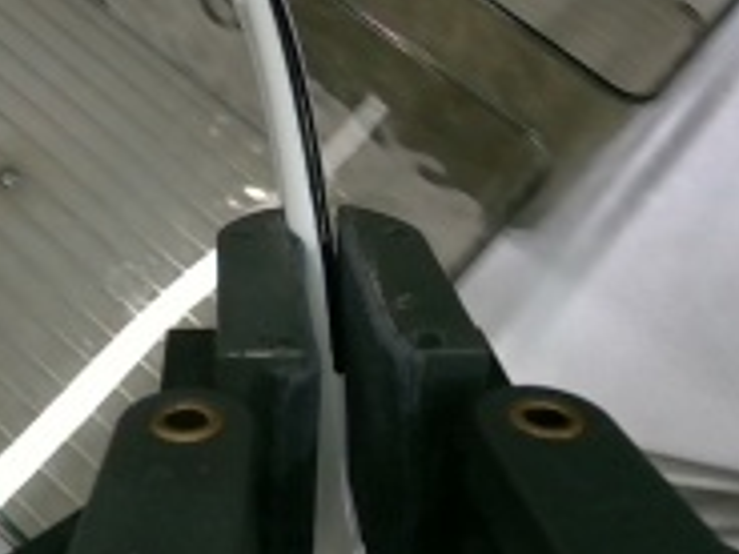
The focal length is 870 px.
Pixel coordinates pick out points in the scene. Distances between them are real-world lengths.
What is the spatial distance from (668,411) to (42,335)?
0.644 ft

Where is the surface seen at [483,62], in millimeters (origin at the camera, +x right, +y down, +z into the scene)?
(32, -62, 255)

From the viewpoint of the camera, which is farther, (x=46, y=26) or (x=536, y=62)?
(x=46, y=26)

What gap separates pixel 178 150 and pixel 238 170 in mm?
21

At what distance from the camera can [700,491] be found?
28.0cm

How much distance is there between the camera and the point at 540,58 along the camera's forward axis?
9.59 inches

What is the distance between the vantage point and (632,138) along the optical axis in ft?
1.118

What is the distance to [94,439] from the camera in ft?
0.787

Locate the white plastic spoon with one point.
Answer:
(275, 118)

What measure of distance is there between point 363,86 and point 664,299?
13.2cm

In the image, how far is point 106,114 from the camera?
28.5 cm

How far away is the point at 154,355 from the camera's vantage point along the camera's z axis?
25.3cm

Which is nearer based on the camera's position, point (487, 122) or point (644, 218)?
point (487, 122)

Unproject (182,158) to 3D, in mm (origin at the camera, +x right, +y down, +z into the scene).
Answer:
(-63, -40, 285)

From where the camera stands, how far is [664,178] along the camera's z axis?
0.336 m

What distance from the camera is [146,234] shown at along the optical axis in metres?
0.270

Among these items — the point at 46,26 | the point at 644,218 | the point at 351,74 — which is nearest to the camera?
the point at 351,74

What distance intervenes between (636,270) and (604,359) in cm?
3.7
